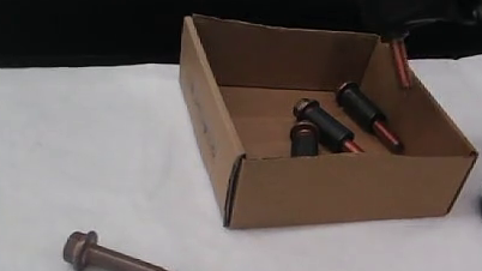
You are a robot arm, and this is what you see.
Taking the cardboard box @ (351,190) as the fixed target, in which direction, right or left, must the loose bolt travel within the frame? right
Is the cardboard box @ (351,190) too wide to fit in the gripper, which opens to 9.1cm? yes
In the photo, compared with the loose bolt, is the cardboard box @ (351,190) down or up? up
